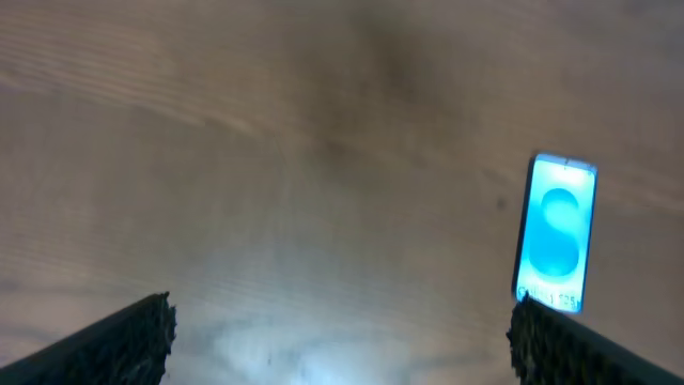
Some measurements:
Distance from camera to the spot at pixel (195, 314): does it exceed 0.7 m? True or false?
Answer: False
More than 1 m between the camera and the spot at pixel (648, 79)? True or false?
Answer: False
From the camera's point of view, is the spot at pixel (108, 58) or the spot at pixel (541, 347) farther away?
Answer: The spot at pixel (108, 58)
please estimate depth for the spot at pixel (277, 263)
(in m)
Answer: ~0.355 m
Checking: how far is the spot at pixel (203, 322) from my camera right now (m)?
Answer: ~0.343 m
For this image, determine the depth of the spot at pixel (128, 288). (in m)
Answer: ~0.341 m
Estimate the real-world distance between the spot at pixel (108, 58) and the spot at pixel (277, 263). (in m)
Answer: ~0.283 m
